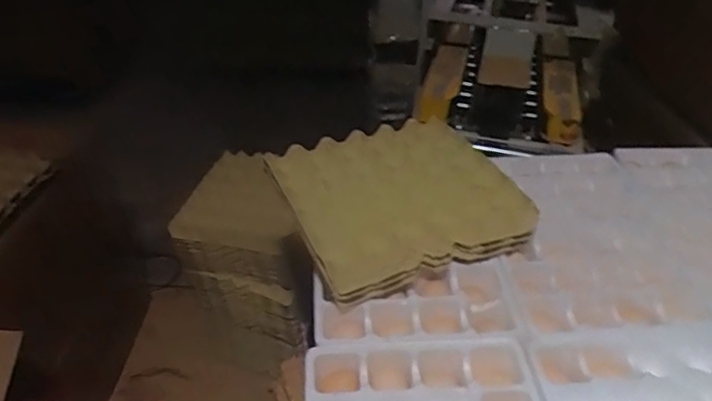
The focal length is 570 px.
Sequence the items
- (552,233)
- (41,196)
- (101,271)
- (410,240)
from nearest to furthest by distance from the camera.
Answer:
(410,240) → (552,233) → (41,196) → (101,271)

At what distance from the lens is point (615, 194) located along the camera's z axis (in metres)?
0.89

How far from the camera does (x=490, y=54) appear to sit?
1.47 metres

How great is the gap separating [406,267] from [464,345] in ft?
0.36

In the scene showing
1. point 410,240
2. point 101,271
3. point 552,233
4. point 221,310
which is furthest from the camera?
point 221,310

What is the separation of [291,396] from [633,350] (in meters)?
0.66

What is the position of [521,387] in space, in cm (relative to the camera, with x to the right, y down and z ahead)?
(17.5, 19.7, 59.8)

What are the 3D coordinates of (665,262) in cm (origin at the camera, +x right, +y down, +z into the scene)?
(41.8, 8.4, 76.8)

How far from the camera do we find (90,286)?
1.15 meters

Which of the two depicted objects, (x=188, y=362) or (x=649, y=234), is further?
(x=188, y=362)

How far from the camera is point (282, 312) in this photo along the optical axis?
1.28 meters

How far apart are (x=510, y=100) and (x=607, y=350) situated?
951 millimetres

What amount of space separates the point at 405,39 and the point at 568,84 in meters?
0.60

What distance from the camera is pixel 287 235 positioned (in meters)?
1.17

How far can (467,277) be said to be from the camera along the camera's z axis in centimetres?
74.9

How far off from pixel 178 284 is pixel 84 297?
641 mm

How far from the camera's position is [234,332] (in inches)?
55.73

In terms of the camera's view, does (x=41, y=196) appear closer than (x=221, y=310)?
Yes

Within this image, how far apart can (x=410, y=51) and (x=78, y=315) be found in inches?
32.52

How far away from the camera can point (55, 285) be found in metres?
1.10

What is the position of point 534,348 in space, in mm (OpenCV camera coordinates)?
(201, 166, 639)

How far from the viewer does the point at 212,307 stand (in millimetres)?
1393
